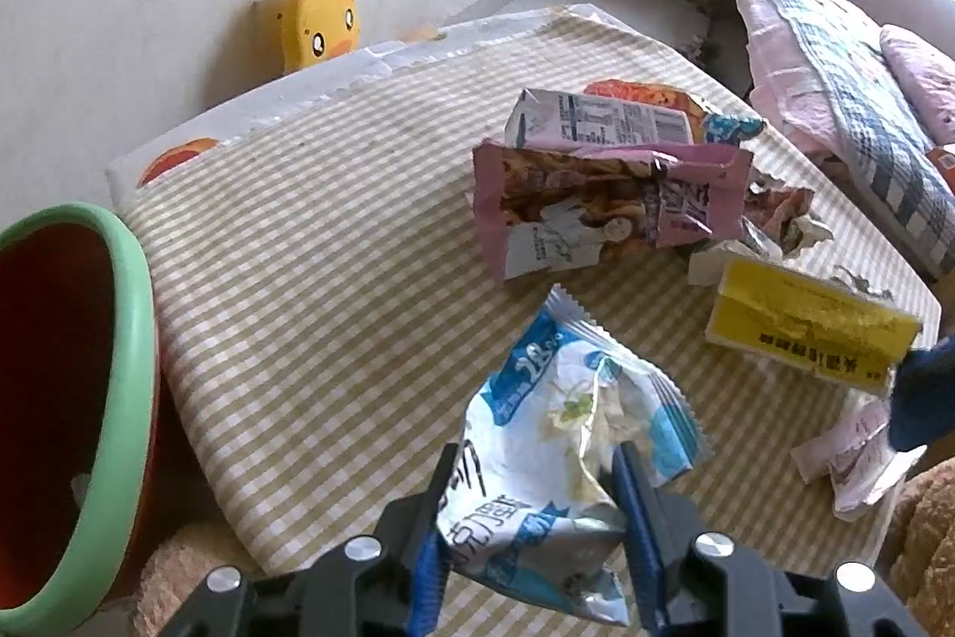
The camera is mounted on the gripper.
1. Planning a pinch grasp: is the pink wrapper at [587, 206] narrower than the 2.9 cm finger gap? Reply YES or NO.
NO
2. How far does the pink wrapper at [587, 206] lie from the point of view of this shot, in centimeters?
23.3 cm
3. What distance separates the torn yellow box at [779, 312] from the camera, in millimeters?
231 mm
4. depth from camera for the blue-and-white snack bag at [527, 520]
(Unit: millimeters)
95 mm
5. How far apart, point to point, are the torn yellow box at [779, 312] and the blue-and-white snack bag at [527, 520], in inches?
7.6 in
